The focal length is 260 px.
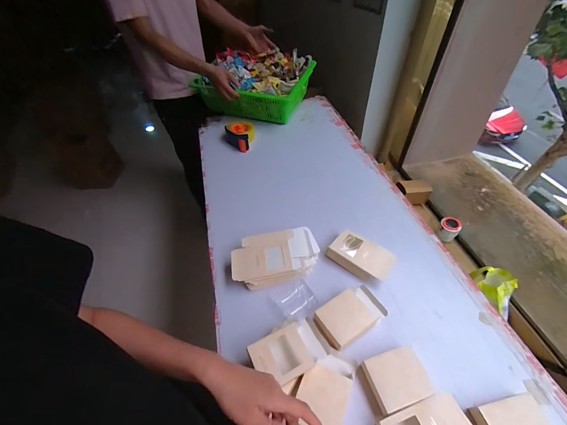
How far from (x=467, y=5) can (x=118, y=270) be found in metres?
2.636

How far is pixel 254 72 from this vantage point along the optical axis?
123.2 cm

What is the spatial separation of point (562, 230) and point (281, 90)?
1664 millimetres

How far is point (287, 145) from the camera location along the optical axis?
112.4cm

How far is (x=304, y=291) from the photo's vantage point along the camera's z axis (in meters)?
0.656

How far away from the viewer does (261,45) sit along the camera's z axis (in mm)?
1367

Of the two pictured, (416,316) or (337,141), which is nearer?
(416,316)

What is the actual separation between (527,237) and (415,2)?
1360 millimetres

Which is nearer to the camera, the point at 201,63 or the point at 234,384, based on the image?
the point at 234,384

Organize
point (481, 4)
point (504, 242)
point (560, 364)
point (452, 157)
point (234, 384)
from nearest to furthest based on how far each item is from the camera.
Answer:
point (234, 384) → point (560, 364) → point (481, 4) → point (504, 242) → point (452, 157)

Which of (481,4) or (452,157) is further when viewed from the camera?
(452,157)

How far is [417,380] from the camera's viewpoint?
1.634ft

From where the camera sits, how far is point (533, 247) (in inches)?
56.00

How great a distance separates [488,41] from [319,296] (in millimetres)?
1495

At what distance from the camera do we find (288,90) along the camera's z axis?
1154mm

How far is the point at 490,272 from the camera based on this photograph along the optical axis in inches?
44.25

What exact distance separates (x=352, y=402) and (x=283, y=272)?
11.85 inches

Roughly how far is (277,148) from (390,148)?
40.89 inches

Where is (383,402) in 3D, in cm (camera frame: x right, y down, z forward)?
(18.6, 35.3, 48.6)

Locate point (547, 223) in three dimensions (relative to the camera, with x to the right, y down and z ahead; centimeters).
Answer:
(145.7, 6.3, 144.8)

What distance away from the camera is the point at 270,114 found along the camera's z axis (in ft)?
3.914

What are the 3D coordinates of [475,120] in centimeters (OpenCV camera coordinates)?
(122.6, -58.7, 167.2)

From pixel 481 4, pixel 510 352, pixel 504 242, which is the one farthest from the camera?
pixel 504 242
